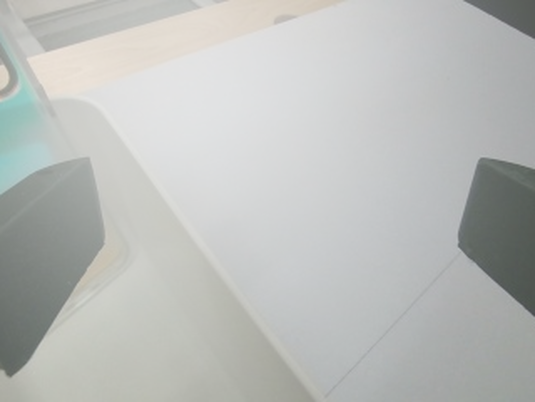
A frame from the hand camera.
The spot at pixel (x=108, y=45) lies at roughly 37.8 centimetres from the camera.
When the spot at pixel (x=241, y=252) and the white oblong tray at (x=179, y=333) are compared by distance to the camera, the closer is the white oblong tray at (x=179, y=333).
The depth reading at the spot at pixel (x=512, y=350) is 23.3 centimetres.
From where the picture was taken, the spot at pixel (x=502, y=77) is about 42.2 centimetres away.
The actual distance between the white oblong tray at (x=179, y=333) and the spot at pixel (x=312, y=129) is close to 20.3 centimetres.
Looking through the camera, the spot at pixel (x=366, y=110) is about 35.0 centimetres away.
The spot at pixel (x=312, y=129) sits 32.3 centimetres from the camera.
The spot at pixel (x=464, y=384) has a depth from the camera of 21.6 centimetres.
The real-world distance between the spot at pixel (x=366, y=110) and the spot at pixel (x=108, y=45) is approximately 27.7 centimetres.
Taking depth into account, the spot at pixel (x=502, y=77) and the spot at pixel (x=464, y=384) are 35.9 centimetres apart.
